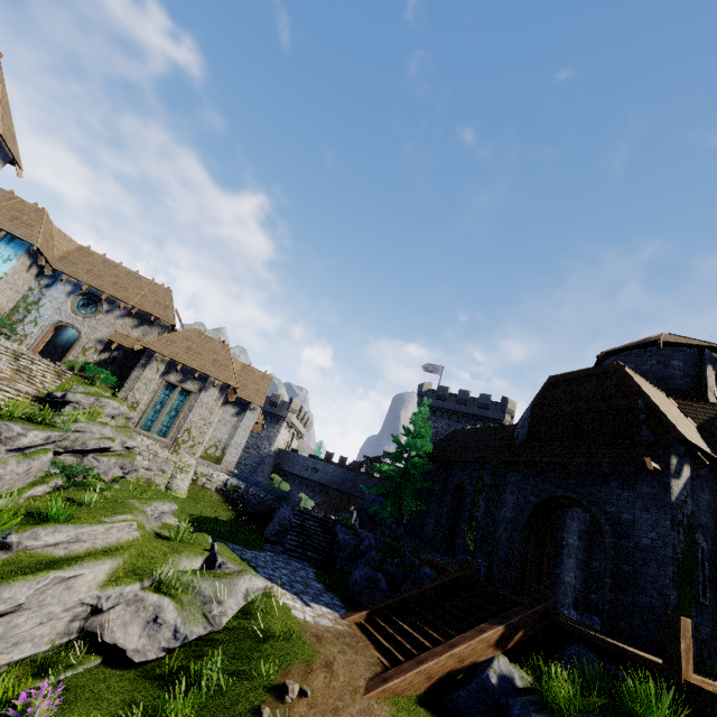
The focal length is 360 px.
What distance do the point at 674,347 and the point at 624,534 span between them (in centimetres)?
964

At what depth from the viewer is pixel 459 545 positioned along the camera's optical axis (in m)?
20.4

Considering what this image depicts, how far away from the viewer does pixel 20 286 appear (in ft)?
79.3

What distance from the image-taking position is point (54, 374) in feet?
70.0

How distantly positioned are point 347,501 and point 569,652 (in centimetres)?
3833

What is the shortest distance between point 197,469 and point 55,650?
18560 mm

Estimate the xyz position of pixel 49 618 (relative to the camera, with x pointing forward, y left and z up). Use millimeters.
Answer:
(6754, 5815, -4907)

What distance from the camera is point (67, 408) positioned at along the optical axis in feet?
57.7

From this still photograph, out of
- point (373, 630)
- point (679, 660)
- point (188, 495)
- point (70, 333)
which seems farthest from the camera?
point (70, 333)

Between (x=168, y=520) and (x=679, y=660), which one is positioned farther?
(x=168, y=520)

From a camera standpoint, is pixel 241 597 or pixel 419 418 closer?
pixel 241 597

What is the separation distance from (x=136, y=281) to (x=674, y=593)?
34.9 meters

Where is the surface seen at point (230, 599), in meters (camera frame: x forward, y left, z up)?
(8.83, 3.16, -5.95)

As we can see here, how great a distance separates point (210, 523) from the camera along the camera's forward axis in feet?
57.9

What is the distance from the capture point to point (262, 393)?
30.3 meters

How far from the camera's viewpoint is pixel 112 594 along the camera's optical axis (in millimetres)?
7496

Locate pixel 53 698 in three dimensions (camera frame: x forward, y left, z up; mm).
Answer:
(5938, 5056, -5631)

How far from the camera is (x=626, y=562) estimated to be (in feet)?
34.9

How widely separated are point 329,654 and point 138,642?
4.02 metres

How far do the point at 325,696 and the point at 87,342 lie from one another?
90.1 ft

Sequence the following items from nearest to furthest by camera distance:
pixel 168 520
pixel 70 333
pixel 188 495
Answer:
pixel 168 520 < pixel 188 495 < pixel 70 333

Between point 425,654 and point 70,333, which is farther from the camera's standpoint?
point 70,333

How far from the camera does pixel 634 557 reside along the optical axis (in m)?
10.5
